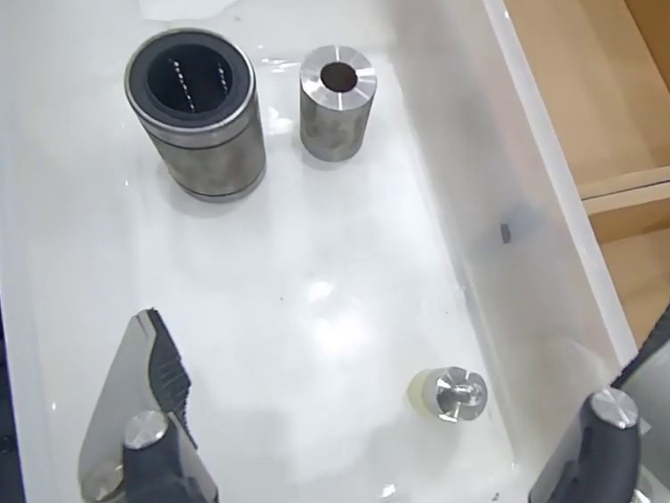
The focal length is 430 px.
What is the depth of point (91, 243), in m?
0.21
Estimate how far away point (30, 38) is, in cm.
16.3
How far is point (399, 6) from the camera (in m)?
0.25
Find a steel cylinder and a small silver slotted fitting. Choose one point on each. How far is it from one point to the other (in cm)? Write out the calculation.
Steel cylinder: pixel (335, 100), depth ≈ 20.6 cm
Small silver slotted fitting: pixel (449, 395), depth ≈ 19.2 cm
Gap in the image plane ≈ 15.0 cm
Depth gap = 20.6 - 19.2 = 1.4 cm
Straight-line distance = √(gap in the image plane² + depth gap²) = √(15.0² + 1.4²) = 15.1 cm
